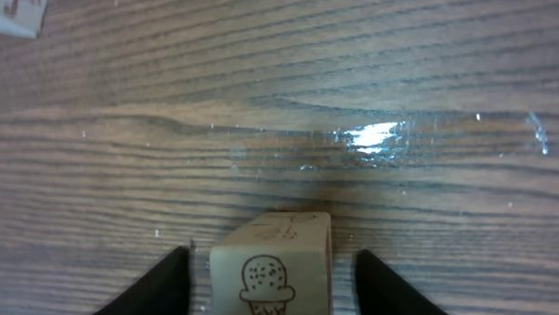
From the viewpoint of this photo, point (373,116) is 13.0 centimetres away.
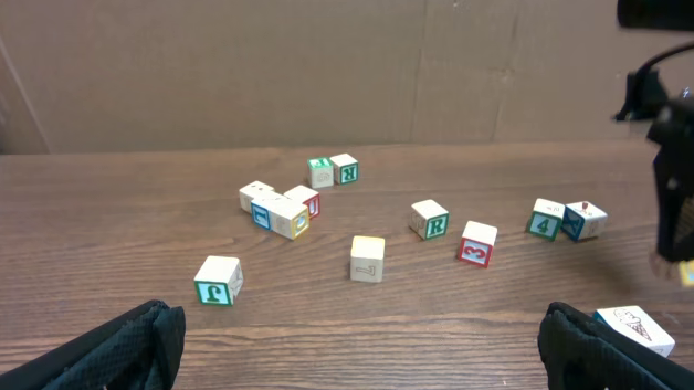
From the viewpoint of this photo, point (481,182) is 50.8 centimetres away.
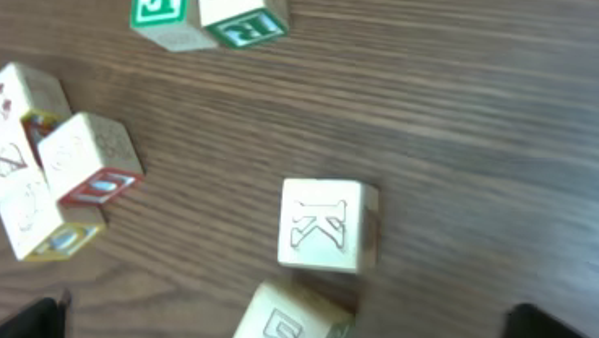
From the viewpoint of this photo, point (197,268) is 23.7 centimetres away.
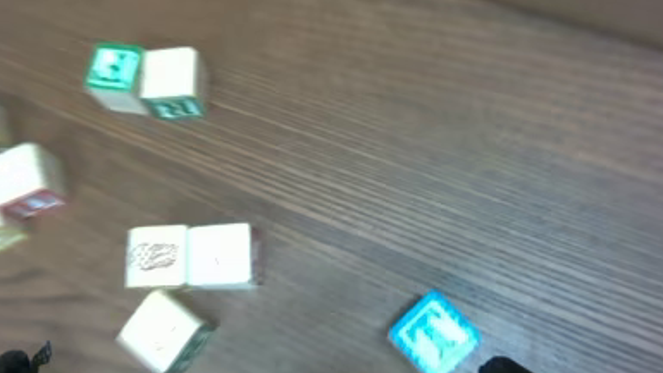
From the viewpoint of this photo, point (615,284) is 28.7 centimetres away.
